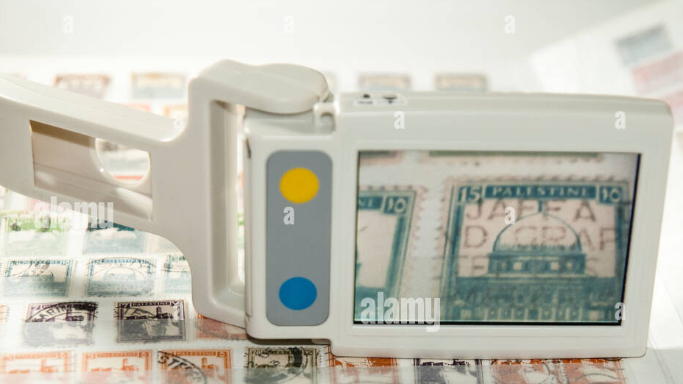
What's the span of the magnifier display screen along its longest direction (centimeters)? 7.8 centimetres.
